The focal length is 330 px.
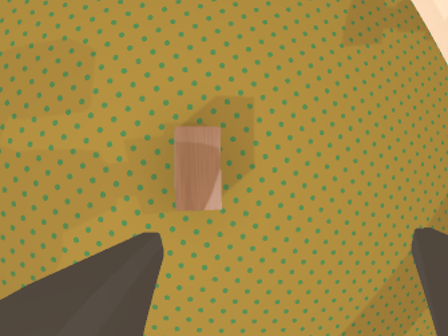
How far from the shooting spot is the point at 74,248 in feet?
0.73

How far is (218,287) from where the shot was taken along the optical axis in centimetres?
24.2

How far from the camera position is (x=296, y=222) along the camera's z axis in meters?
0.25

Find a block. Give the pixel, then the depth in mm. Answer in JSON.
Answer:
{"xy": [197, 169], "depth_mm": 206}

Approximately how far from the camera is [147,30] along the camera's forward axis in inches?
8.99

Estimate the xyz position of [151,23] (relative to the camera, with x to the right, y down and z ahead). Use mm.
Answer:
(-57, -105, 229)

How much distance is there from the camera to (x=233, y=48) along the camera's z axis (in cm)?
24.0

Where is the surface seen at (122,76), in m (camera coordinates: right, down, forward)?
(-0.074, -0.063, 0.226)

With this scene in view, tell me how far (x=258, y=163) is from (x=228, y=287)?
96mm

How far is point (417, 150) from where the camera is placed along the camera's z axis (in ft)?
0.90

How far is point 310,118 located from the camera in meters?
0.25

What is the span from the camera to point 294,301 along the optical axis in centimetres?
25.3
